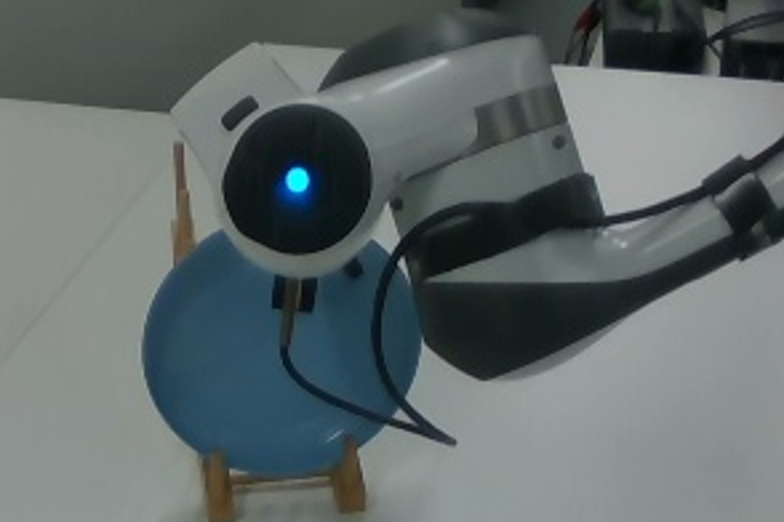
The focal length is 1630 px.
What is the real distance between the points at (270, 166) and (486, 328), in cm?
13.3
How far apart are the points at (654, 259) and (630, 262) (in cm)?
1.1
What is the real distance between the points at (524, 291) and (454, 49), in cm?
12.0
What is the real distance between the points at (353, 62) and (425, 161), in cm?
6.7
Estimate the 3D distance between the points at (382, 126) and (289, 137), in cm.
4.4
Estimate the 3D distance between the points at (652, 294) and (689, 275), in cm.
1.9
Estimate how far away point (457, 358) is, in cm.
82.2
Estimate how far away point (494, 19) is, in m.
0.795
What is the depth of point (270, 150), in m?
0.759
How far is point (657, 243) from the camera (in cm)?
78.0
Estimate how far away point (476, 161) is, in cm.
77.8
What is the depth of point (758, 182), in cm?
76.5
